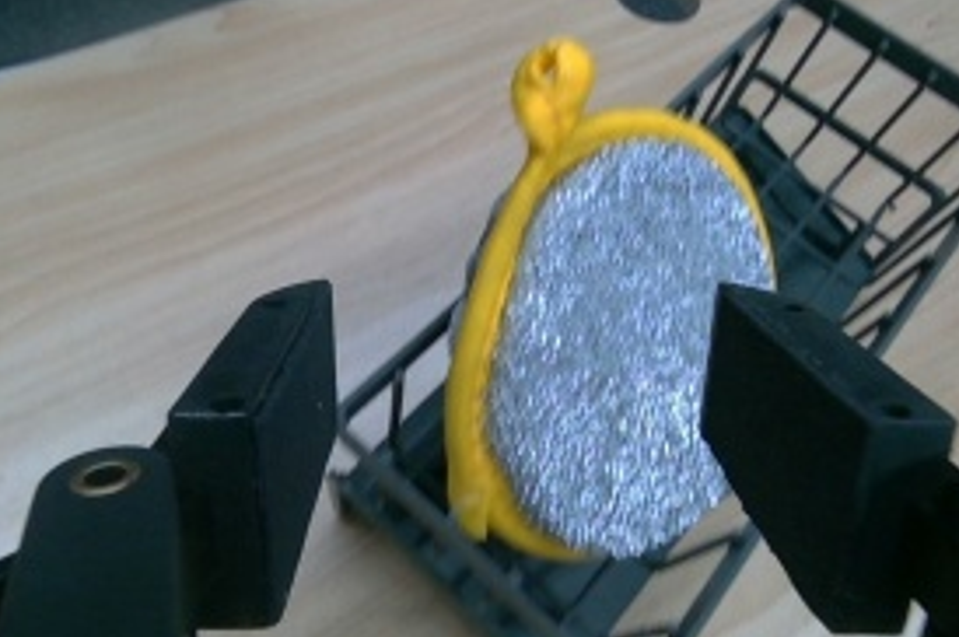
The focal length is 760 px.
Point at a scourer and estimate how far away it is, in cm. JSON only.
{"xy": [624, 229], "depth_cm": 18.2}
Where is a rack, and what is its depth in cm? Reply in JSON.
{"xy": [876, 148], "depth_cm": 28.8}
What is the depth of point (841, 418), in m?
0.073
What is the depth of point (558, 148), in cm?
17.1
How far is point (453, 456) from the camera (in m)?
0.173
